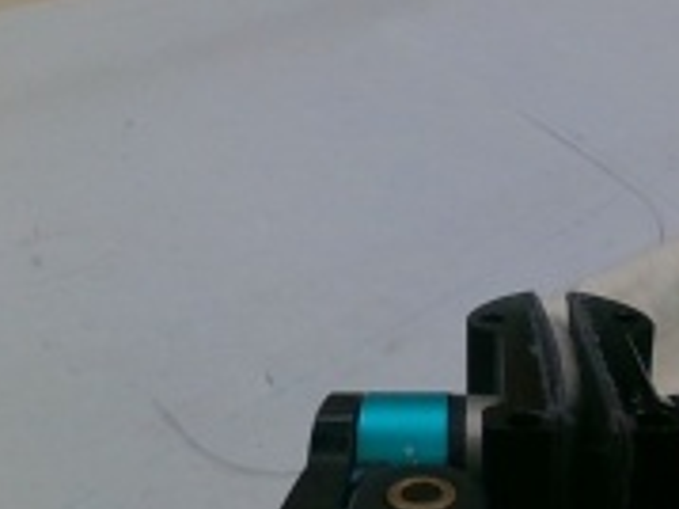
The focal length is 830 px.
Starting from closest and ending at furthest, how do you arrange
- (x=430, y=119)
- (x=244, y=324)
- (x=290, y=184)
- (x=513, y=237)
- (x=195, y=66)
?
(x=244, y=324) → (x=513, y=237) → (x=290, y=184) → (x=430, y=119) → (x=195, y=66)

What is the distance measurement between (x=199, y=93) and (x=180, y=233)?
0.070m

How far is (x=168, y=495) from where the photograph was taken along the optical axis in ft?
0.545

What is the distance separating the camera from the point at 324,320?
20.1 cm

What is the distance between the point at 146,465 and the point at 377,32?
194 mm

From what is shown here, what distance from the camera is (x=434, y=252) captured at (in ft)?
0.716

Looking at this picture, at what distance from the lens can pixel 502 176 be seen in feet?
0.796

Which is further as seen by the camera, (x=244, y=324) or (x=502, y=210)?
(x=502, y=210)

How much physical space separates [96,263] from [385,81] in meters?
0.117

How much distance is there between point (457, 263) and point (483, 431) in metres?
0.140

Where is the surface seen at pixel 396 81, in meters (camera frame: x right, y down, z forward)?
(0.020, -0.058, 0.283)

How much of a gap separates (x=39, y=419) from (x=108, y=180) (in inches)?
3.28

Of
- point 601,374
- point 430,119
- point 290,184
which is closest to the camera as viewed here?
point 601,374

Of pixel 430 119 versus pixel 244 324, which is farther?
pixel 430 119

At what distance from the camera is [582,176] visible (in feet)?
0.794

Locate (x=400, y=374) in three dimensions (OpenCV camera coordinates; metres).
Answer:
(0.014, 0.027, 0.187)

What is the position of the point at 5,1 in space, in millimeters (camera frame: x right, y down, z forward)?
(-119, -91, 330)

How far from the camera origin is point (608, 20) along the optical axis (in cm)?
31.9

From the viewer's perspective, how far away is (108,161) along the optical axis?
0.251 m

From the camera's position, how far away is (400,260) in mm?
216

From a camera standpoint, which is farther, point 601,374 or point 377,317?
point 377,317

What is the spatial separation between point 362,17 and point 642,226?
14.5cm

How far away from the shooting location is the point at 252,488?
6.56 inches
